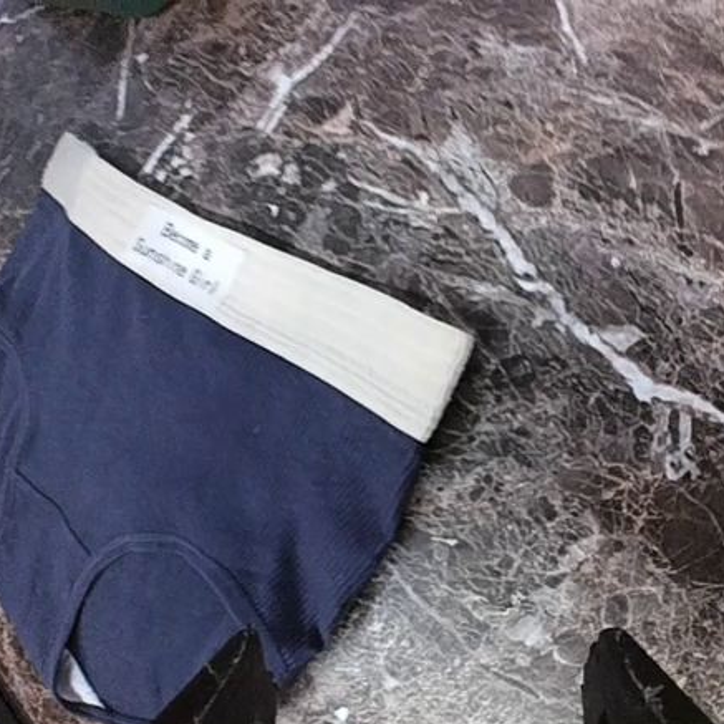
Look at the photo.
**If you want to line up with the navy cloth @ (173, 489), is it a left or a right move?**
Left

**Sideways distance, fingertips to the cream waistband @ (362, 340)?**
Left by 0.021 m

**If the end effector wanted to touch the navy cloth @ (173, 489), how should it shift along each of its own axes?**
Left by 0.102 m, down by 0.037 m, forward by 0.112 m

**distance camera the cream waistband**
0.180 m

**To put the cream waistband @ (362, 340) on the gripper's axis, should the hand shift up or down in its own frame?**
Up

